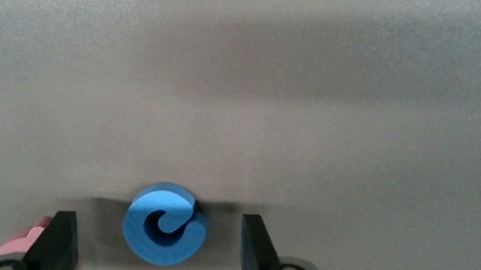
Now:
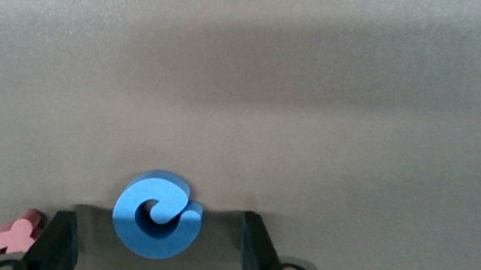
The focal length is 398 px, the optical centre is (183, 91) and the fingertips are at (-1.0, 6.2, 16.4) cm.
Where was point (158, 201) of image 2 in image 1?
[164, 212]
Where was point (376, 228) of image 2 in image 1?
[374, 220]
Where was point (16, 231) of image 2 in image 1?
[31, 236]
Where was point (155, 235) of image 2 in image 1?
[161, 243]
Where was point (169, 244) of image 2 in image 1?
[174, 252]
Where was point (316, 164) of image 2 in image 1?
[317, 158]
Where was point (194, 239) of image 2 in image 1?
[199, 248]
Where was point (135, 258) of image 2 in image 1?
[142, 262]
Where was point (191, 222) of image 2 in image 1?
[196, 232]
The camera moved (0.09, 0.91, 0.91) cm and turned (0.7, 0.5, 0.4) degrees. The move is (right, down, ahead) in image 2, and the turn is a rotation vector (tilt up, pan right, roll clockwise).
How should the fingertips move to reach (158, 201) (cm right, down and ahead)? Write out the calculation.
Same point in image 1: (164, 212)
Lens distortion: small
Without the rotation = (164, 212) rotated by (-0.7, -0.5, -0.4) degrees = (161, 218)
Parallax in y = 218 − 201 = 17 px
Pixels from centre = 218 − 91 = 127 px
Depth = (focal length × move down − pixels from centre × move ahead) ÷ parallax = (398 × 0.91 − 127 × 0.91) ÷ 17 = (362.18 − 115.57) ÷ 17 = 246.61 ÷ 17 = 14.5 cm
Right of the camera = (x − centre x) × depth ÷ focal length = (158 − 183) × 14.5 ÷ 398 = -0.9 cm
Down from the camera = (y − centre y) × depth ÷ focal length = (201 − 91) × 14.5 ÷ 398 = 4.0 cm
From the fingertips = (right, down, depth) − fingertips = (-0.9, 4.0, 14.5) − (-1.0, 6.2, 16.4) = (0.1, -2.2, -1.9) cm
If I closed now, would that point be between the fingertips? no
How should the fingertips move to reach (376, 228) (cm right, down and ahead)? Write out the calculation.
Same point in image 1: (374, 220)
Lens distortion: small
Without the rotation = (374, 220) rotated by (-0.7, -0.5, -0.4) degrees = (371, 224)
Parallax in x = 371 − 376 = -5 px, too small to triangulate
Depth ≈ 14.8 cm
Right of the camera = (x − centre x) × depth ÷ focal length = (376 − 183) × 14.8 ÷ 398 = 7.2 cm
Down from the camera = (y − centre y) × depth ÷ focal length = (228 − 91) × 14.8 ÷ 398 = 5.1 cm
From the fingertips = (right, down, depth) − fingertips = (7.2, 5.1, 14.8) − (-1.0, 6.2, 16.4) = (8.2, -1.1, -1.6) cm
If I closed now, would that point be between the fingertips? no
